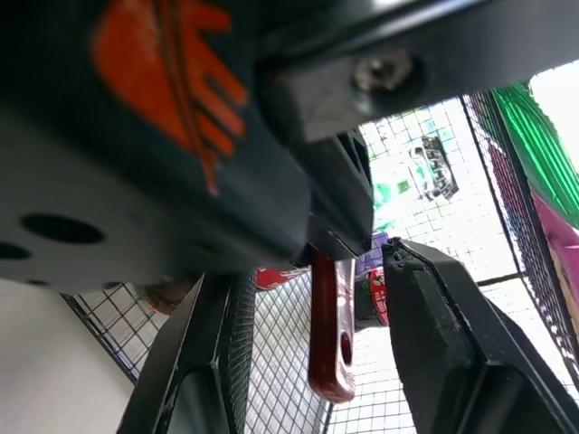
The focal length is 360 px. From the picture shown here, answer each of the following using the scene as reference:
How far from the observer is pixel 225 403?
0.063m

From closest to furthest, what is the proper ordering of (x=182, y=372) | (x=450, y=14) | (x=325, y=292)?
1. (x=450, y=14)
2. (x=182, y=372)
3. (x=325, y=292)

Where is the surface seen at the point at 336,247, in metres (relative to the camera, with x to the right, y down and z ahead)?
(0.012, 0.007, 0.088)

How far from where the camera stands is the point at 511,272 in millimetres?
385

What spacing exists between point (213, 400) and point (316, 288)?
3.5 centimetres

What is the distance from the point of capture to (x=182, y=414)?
0.062 meters

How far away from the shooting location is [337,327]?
81 millimetres

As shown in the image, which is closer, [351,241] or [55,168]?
[55,168]

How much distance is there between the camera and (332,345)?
3.06 inches

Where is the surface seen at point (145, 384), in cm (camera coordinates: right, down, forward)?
(-2.6, 3.0, 6.5)

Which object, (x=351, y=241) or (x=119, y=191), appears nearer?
(x=119, y=191)

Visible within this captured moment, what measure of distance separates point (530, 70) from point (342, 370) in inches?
2.52

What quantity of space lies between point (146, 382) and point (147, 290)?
0.144 m

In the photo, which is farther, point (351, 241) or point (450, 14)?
point (351, 241)

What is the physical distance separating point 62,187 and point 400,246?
0.237ft

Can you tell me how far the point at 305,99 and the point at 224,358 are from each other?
0.045 metres

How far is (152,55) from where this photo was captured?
0.139ft

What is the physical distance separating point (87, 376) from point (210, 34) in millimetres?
175

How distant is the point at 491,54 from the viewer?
0.142 ft

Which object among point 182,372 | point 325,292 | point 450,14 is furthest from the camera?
point 325,292

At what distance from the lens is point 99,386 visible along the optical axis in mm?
166

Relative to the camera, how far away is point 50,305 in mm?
160

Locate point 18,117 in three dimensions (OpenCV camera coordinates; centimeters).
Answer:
(-2.9, -1.1, 3.8)
